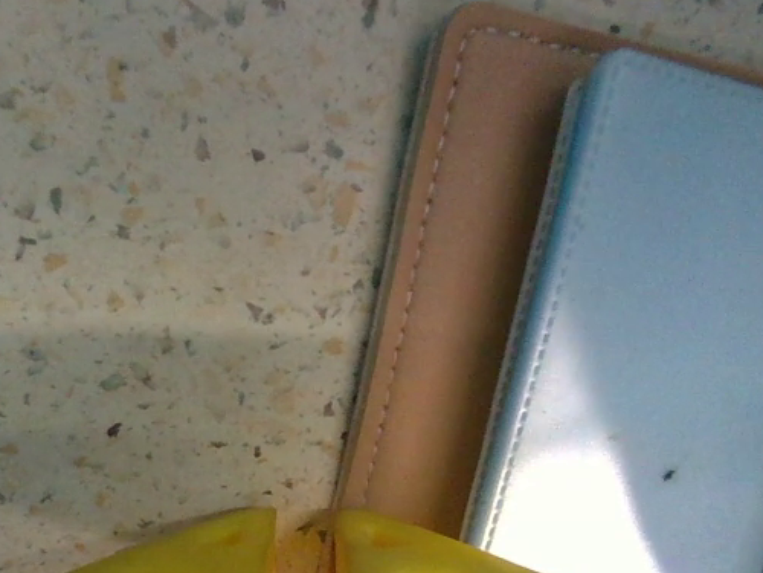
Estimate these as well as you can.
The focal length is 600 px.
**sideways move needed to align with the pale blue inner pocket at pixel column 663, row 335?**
Should be 4.8 cm to the right.

